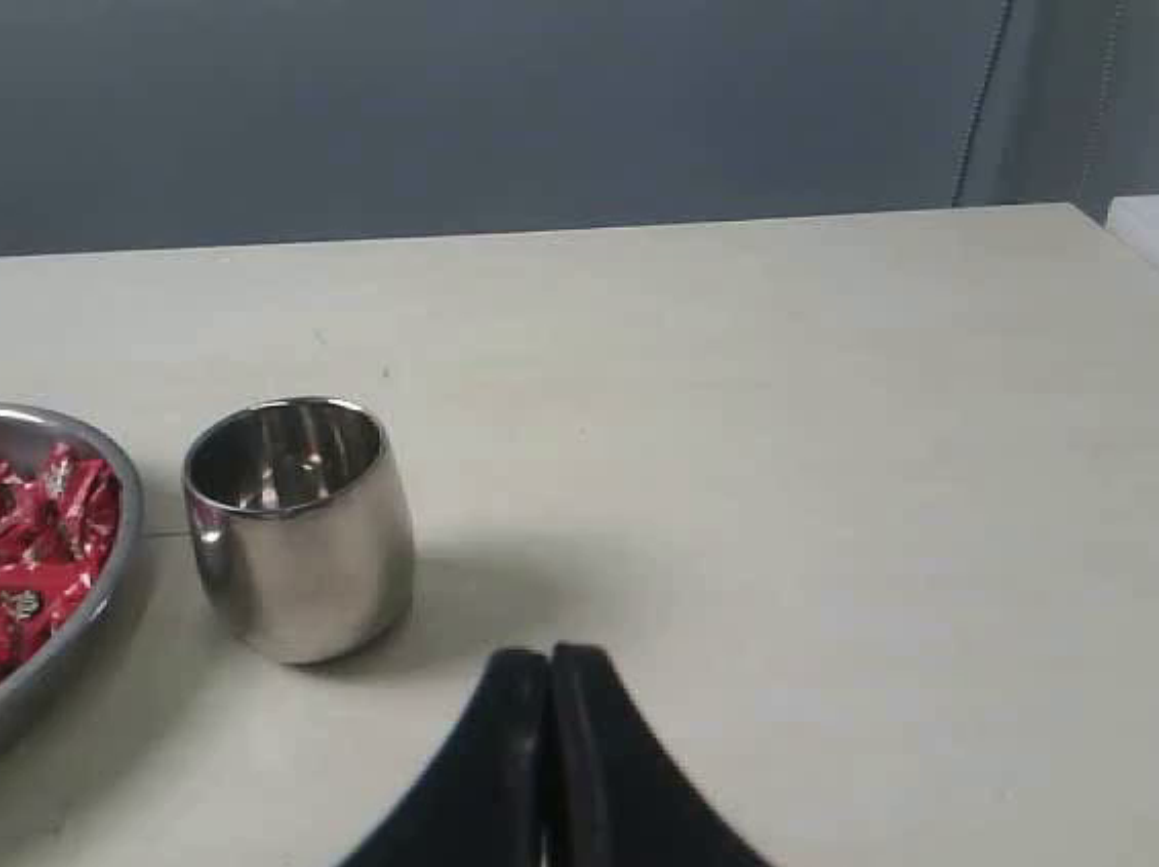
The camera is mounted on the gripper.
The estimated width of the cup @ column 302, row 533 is 2.8 in.
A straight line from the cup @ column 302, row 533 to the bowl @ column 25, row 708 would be 4.0 in long.
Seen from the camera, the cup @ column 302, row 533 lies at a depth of 12.5 in.
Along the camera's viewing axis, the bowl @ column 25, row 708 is 12.6 in out.
